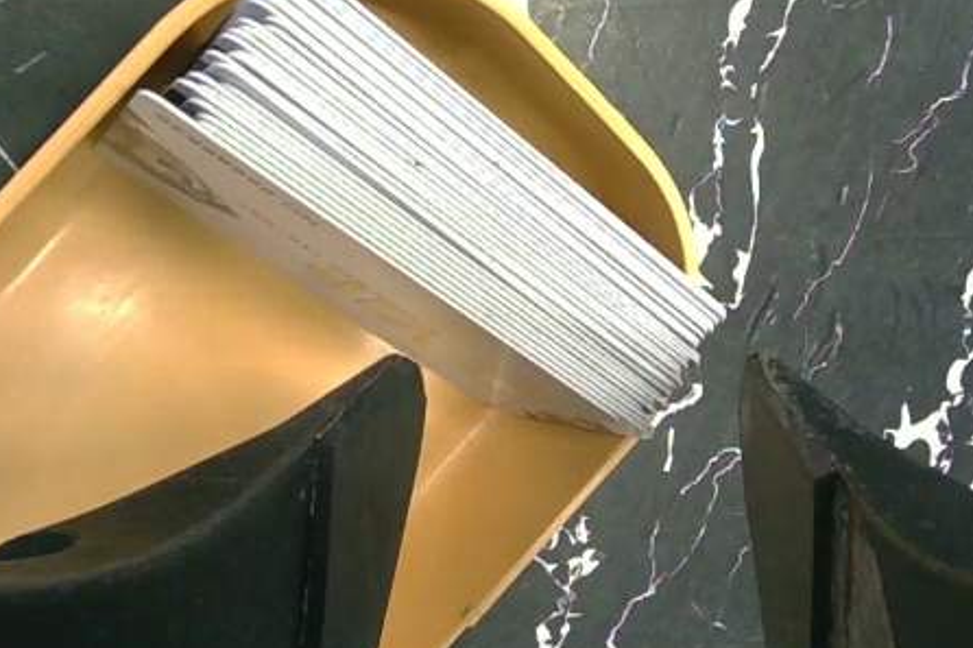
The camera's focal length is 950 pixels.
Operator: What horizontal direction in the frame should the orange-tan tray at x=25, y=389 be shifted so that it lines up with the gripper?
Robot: right
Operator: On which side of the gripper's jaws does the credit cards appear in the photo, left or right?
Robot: left
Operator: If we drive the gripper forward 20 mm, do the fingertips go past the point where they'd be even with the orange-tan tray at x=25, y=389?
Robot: yes
